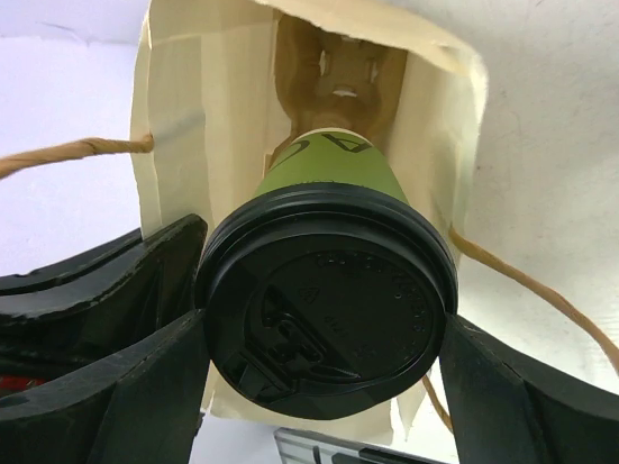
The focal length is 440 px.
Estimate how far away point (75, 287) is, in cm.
15.6
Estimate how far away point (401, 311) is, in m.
0.135
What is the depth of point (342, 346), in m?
0.143
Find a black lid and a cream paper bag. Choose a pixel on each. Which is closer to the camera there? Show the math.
Black lid: at (327, 280), depth ≈ 13.0 cm
Cream paper bag: at (192, 61), depth ≈ 20.1 cm
Depths: 13.0 < 20.1
Closer to the camera: black lid
